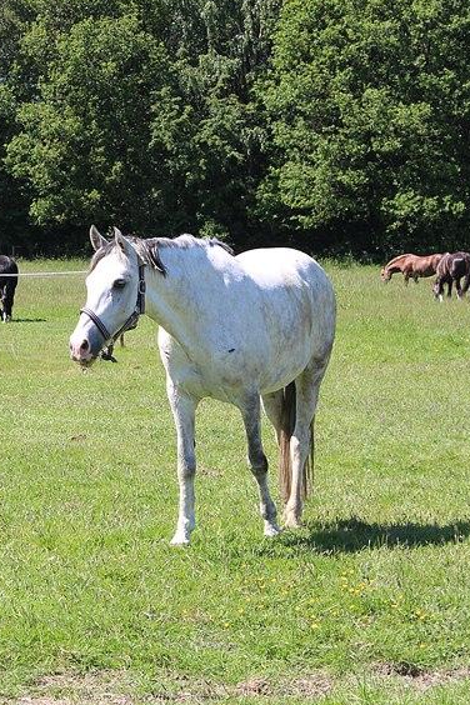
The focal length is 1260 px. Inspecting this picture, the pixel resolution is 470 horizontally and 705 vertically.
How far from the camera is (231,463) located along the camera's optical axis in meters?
12.4

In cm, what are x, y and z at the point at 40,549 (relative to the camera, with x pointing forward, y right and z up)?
(901, -137, -138)

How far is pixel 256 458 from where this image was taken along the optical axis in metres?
9.14

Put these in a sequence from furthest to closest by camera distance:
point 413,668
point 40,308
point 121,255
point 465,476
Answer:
point 40,308, point 465,476, point 121,255, point 413,668

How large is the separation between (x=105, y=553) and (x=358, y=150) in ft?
145

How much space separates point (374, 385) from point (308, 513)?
8535 mm

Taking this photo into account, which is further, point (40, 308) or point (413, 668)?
point (40, 308)

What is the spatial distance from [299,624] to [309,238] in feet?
164

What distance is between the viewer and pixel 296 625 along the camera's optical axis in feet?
24.0

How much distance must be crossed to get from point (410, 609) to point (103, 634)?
182cm

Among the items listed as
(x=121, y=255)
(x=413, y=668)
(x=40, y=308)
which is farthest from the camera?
(x=40, y=308)

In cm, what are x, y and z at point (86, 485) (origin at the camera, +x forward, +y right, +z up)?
(1119, -130, -116)

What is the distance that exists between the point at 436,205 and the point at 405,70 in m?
5.94

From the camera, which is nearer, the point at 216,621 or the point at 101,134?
the point at 216,621

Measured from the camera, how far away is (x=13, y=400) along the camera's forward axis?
16708 mm

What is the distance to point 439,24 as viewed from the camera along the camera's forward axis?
51.2 m

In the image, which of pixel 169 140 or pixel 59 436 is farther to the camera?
pixel 169 140

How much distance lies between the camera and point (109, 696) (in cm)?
635

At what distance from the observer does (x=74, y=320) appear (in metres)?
28.5

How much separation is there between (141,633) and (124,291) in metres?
2.22

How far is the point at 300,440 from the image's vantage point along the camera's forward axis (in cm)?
980

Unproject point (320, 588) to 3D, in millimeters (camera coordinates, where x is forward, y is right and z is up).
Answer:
(8032, 523, -1444)

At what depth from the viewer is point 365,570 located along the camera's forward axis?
27.5ft
